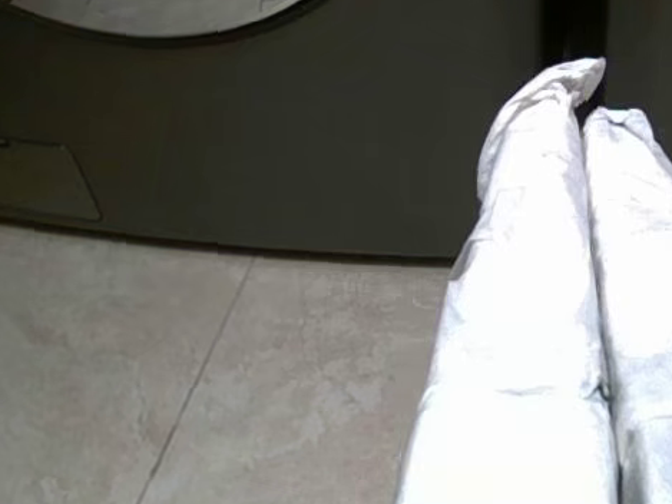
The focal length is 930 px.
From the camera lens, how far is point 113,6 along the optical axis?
83.7 centimetres

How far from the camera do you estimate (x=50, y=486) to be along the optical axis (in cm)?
96.5

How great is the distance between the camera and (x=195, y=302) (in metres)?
1.082

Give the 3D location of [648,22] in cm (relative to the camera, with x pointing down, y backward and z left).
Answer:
(-19.1, -73.5, -25.6)

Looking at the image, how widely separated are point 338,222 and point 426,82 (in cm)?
23.6

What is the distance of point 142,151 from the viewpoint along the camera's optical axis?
1.004 m

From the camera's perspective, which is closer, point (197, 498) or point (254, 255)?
point (197, 498)

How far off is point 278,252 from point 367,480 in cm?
31.2

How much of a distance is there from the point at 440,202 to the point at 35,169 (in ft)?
1.467

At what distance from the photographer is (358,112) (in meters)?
0.889

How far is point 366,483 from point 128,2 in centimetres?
48.7

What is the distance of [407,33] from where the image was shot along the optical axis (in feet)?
2.639

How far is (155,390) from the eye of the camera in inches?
39.98

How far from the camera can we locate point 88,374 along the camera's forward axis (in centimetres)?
104.5

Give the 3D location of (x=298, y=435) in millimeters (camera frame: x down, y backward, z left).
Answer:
(179, -950, 35)

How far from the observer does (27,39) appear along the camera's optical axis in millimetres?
914

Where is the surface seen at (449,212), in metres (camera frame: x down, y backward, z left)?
(-0.042, -0.977, -0.118)

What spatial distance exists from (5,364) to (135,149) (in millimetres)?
274
